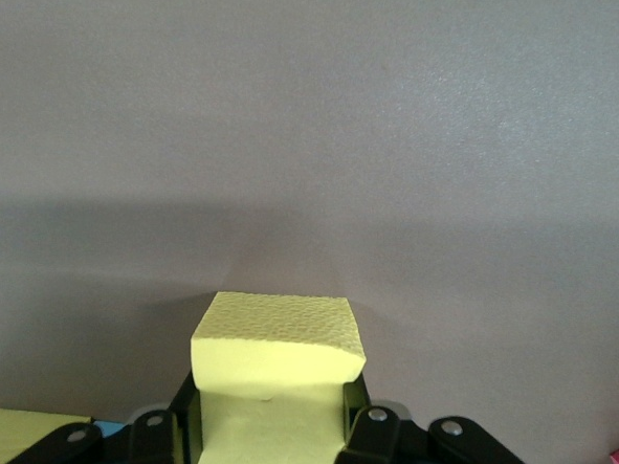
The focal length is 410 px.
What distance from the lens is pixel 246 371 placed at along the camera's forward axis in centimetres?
13.6

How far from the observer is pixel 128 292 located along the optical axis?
0.187 metres

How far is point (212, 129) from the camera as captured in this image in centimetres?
17.6

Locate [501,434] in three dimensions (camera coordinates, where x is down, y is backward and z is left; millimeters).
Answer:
(100, -199, -94)

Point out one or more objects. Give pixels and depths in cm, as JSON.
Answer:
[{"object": "yellow block", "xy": [278, 340], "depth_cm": 13.6}]

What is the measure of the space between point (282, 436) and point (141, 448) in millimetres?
52

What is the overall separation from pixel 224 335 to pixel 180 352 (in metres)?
0.067

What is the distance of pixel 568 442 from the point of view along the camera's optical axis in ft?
0.657

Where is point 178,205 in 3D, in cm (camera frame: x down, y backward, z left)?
(-1.2, -18.1, 5.9)

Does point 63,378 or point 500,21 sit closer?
point 500,21

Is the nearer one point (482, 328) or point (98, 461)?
point (98, 461)

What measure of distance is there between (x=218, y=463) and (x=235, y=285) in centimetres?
7.4

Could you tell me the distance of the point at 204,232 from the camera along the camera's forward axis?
183 mm

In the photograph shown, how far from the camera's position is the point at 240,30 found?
170 millimetres

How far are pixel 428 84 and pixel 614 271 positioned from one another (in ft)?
0.399

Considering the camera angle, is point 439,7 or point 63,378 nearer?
point 439,7

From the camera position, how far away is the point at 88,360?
19.3 cm

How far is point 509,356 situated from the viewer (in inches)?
7.61
